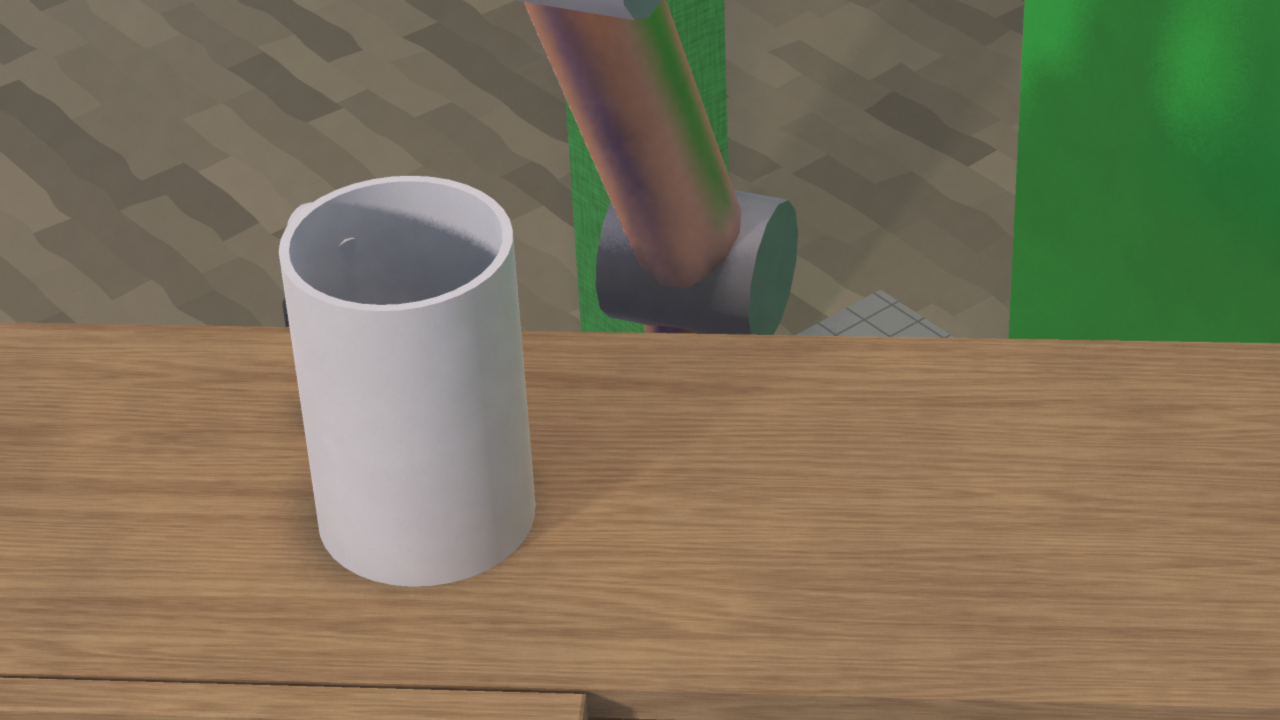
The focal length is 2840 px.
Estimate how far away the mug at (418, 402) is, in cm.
88.0
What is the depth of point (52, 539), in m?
0.912
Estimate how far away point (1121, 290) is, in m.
1.397
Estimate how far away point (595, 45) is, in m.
0.961
